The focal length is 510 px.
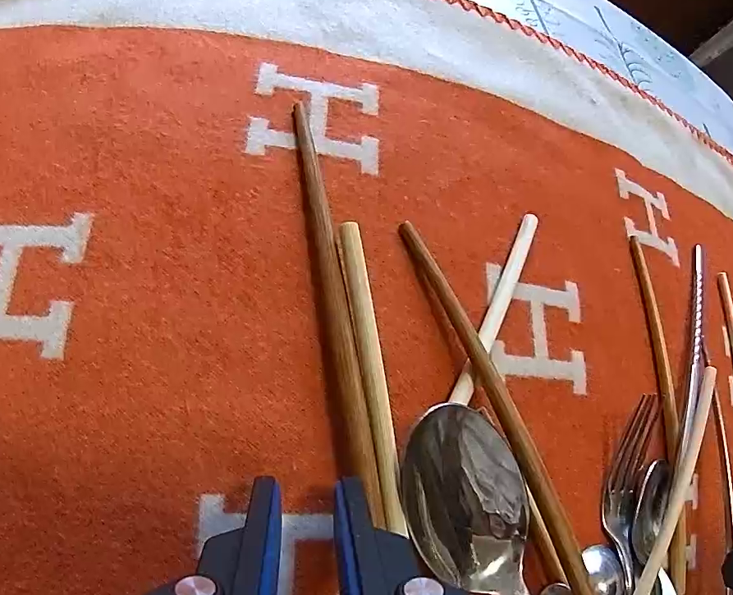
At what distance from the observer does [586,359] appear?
181 millimetres

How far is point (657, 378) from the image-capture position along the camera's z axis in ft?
0.645

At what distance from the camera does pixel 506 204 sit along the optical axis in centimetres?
19.0

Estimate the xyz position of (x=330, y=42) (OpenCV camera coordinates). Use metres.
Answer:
(-0.011, -0.105, 0.188)

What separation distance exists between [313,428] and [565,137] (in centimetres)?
18.3

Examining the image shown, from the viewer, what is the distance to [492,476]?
129 mm

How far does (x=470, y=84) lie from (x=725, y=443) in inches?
8.46

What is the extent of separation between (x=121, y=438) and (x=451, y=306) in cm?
10.4

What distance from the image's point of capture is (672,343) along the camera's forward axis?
209 millimetres

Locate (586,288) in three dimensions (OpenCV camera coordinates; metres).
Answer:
(0.090, -0.006, 0.194)

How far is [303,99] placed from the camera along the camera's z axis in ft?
0.563

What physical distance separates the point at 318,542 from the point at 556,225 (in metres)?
0.152

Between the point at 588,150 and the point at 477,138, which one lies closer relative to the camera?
the point at 477,138

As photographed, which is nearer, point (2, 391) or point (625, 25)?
point (2, 391)

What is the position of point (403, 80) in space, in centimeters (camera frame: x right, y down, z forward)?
(1.7, -8.9, 19.4)

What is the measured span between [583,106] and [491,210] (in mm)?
116

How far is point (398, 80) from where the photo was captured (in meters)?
0.193

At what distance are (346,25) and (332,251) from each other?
11.3 centimetres

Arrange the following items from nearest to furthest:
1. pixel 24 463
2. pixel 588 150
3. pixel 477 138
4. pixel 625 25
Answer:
pixel 24 463
pixel 477 138
pixel 588 150
pixel 625 25

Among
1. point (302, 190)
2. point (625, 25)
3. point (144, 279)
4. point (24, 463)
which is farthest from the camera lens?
point (625, 25)

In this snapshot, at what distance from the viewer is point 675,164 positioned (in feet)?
0.884

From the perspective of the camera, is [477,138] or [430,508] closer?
[430,508]

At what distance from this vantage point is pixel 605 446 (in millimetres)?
172
